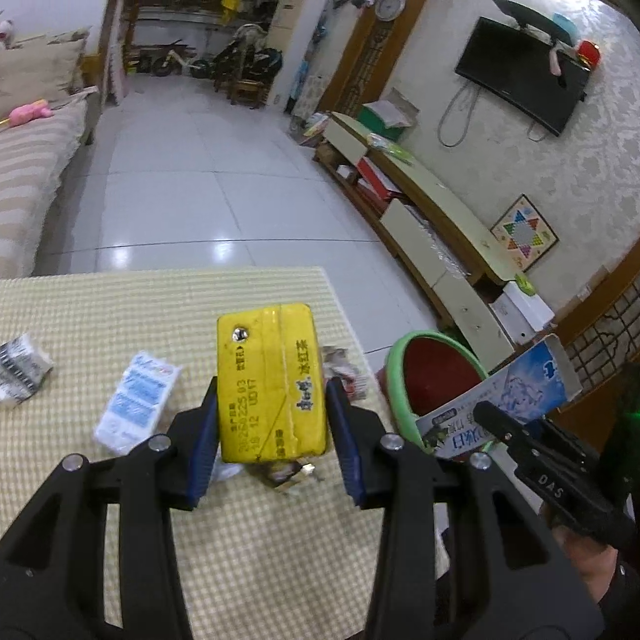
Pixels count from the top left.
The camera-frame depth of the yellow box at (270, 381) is 10.4 centimetres.
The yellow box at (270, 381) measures 3.8 centimetres across.
